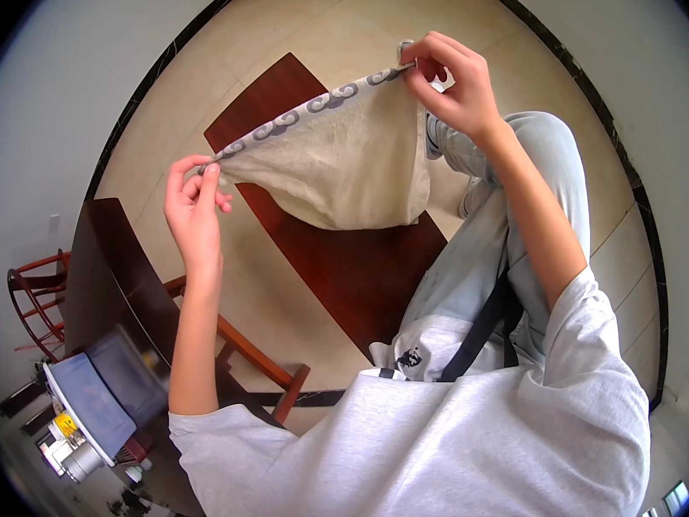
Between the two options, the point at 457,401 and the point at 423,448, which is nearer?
the point at 423,448

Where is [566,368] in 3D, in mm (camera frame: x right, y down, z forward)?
(232, 118, 187)

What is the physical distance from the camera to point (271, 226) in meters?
0.555

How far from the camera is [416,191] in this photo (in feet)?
1.444

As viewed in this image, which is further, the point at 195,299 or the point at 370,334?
the point at 370,334

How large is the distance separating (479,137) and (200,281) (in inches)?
13.10

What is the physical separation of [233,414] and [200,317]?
16.0 cm

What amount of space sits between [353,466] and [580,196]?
42.4 centimetres

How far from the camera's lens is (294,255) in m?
0.558

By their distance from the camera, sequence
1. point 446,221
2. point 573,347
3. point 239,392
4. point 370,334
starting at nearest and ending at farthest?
point 573,347 → point 239,392 → point 370,334 → point 446,221

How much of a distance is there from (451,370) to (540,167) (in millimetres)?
308

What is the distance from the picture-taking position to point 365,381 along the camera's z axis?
0.311m

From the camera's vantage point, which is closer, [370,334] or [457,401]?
[457,401]

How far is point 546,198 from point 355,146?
242 millimetres

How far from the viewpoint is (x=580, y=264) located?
22.4cm

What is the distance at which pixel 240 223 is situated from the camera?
109.7 centimetres

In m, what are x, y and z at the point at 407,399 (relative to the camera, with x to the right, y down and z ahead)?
(0.076, 0.176, 0.292)

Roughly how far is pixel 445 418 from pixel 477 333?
0.479 ft

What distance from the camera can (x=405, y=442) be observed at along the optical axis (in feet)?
0.796

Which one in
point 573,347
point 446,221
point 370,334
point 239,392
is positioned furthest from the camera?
point 446,221

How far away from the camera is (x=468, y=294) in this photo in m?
0.359

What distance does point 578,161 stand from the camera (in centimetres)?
23.6

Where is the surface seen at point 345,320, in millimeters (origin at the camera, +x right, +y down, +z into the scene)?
(2, 133, 565)
